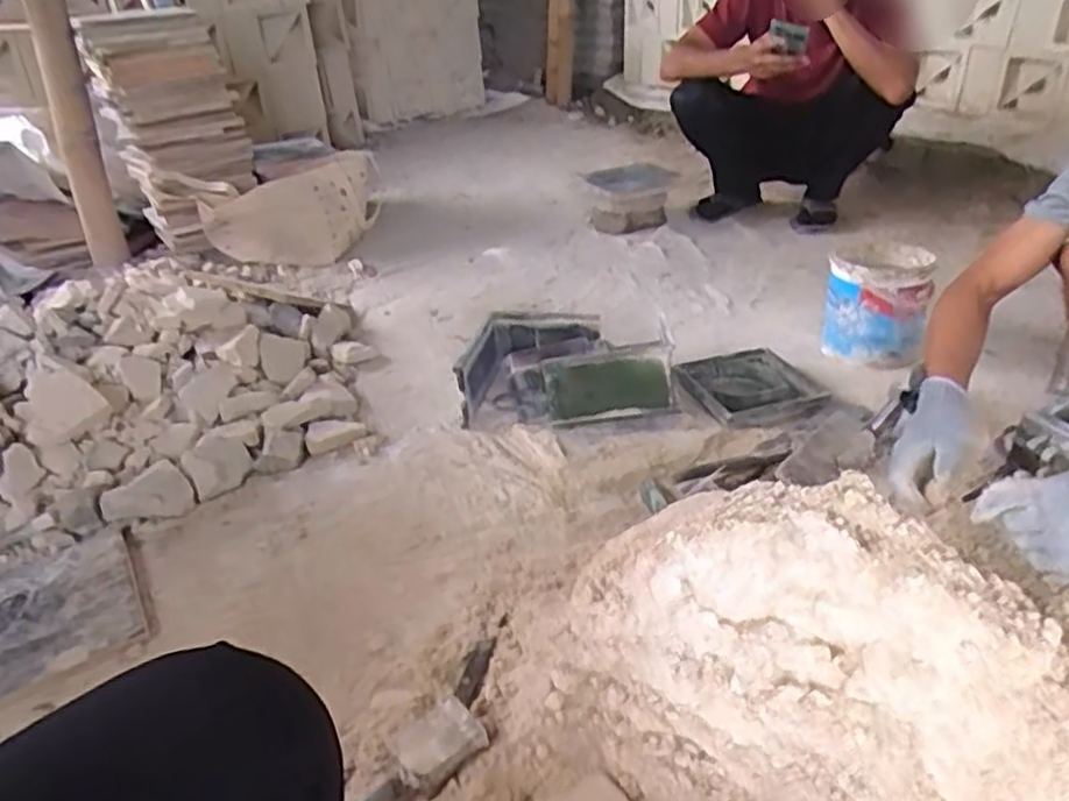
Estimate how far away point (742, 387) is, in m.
1.305
